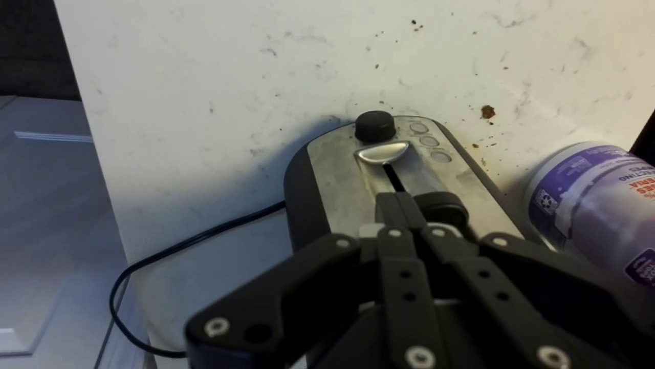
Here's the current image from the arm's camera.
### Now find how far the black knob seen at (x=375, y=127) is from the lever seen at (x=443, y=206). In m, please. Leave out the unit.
0.079

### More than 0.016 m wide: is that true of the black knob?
Yes.

